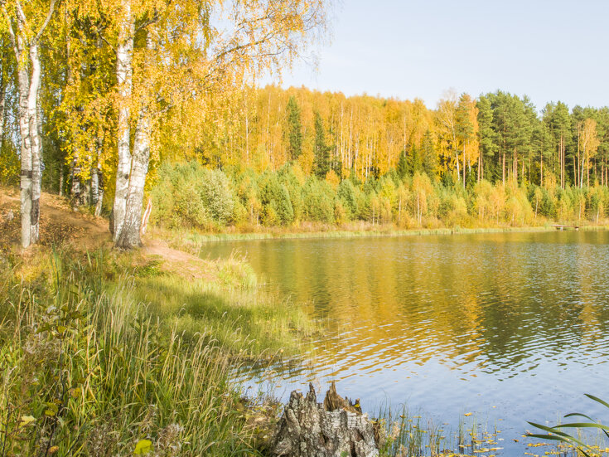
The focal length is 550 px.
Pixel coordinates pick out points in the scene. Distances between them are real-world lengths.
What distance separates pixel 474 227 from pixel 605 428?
58.7m

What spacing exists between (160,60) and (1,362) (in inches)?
417

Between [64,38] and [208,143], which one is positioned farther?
[208,143]

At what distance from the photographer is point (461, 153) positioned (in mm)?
69195

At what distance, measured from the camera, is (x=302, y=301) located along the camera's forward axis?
15.0 meters

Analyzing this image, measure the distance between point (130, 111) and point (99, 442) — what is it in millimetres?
11073

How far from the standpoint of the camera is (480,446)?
233 inches

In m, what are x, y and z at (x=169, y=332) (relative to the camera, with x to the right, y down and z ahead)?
(-1.68, 1.29, 7.13)

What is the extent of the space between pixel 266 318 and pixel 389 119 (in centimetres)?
6970

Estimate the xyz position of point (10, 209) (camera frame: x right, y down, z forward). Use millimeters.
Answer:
(-7203, -486, 14053)

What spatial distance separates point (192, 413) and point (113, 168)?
519 inches

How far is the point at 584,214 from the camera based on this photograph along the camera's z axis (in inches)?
2517

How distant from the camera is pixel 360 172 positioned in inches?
2740

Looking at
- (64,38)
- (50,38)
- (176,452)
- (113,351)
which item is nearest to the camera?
(176,452)

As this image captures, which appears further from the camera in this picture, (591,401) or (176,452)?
(591,401)

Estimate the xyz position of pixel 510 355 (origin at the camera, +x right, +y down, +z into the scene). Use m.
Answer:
(3.75, 2.29, 9.95)

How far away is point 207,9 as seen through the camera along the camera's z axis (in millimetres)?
14406

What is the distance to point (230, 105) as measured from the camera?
1325 centimetres

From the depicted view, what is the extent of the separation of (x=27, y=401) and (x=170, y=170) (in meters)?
47.8

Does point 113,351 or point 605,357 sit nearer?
point 113,351

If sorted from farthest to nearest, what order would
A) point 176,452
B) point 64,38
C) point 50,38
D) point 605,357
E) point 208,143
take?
1. point 208,143
2. point 64,38
3. point 50,38
4. point 605,357
5. point 176,452

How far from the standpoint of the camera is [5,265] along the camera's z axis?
5447mm

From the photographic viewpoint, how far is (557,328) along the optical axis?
40.0ft
